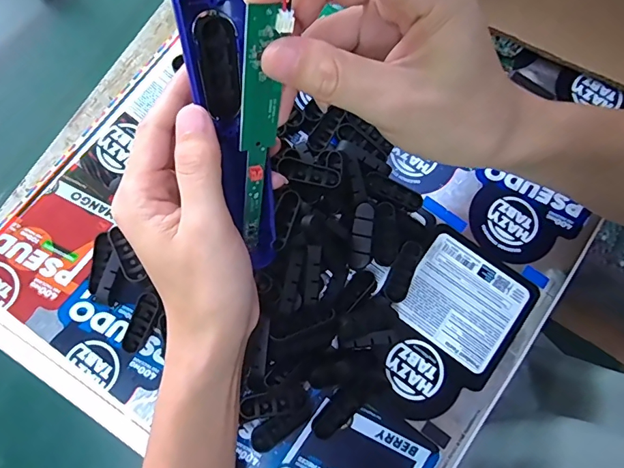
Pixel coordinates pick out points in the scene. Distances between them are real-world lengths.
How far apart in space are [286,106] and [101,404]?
254 millimetres

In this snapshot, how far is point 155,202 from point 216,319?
6.4cm

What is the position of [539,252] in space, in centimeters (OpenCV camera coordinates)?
(18.2, 1.5, 36.8)

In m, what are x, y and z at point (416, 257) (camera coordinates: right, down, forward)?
(0.079, 0.018, 0.341)

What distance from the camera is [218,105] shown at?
22.9 cm

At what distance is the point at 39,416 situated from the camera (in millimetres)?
312

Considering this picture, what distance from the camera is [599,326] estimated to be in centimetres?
85.9

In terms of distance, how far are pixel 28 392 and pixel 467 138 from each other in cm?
33.9

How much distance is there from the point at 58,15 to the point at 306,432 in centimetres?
42.3

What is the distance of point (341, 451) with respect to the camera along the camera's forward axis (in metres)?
0.320

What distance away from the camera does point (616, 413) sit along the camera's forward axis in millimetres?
336

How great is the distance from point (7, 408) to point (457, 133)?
351 millimetres

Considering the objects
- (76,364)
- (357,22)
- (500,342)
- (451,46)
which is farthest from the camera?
(500,342)

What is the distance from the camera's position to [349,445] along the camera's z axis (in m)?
0.322

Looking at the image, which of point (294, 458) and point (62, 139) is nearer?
point (294, 458)

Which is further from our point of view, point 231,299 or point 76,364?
point 76,364

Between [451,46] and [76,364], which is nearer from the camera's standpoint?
[451,46]

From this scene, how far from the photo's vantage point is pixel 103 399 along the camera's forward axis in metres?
0.312

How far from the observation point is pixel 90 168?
343 mm

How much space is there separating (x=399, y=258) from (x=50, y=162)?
0.295 meters

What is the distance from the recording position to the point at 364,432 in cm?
32.5

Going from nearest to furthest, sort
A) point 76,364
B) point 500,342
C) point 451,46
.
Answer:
point 451,46, point 76,364, point 500,342

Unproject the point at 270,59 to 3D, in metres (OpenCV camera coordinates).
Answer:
(-0.018, -0.073, 0.184)
